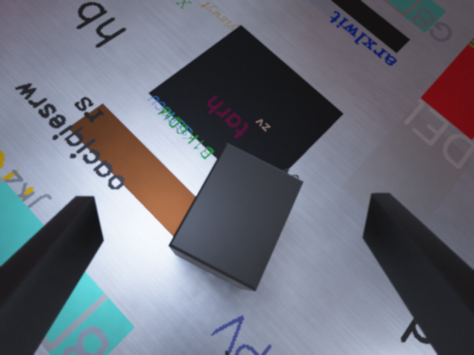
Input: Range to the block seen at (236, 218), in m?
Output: About 0.161 m.
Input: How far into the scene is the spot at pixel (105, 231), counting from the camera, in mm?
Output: About 207 mm.
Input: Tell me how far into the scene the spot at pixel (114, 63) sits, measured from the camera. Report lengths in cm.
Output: About 24.7 cm.
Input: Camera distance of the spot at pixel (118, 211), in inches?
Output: About 8.3 in.
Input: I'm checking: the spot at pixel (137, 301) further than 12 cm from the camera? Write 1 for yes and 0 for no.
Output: 1
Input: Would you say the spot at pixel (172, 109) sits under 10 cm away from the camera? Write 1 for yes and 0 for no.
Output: 0
